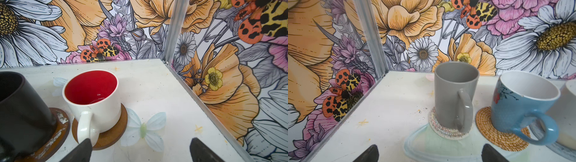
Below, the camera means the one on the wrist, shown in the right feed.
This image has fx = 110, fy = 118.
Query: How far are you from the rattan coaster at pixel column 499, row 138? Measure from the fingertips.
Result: Roughly 7.6 inches.
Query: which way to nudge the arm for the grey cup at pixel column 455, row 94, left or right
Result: Right.
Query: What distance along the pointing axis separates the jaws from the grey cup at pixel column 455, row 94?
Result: Roughly 3.6 inches.
